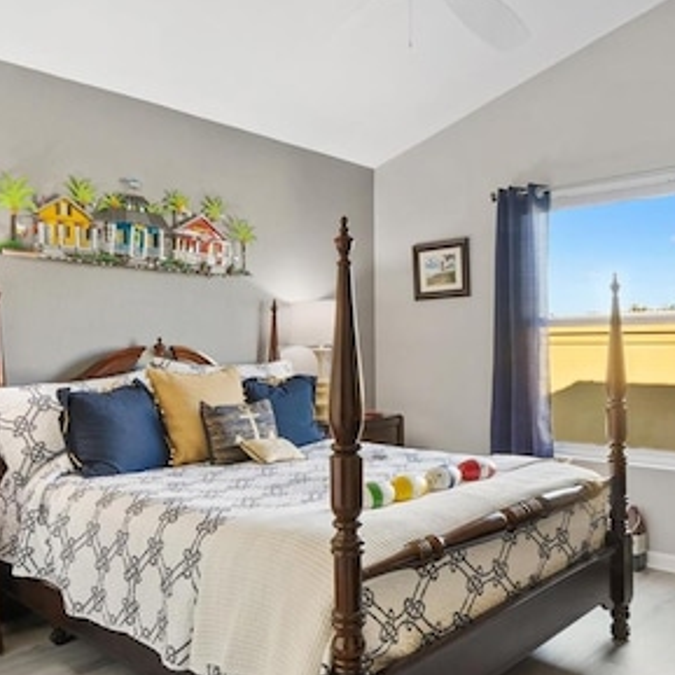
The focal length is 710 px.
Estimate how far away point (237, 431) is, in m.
3.21
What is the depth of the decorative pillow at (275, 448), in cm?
318.3
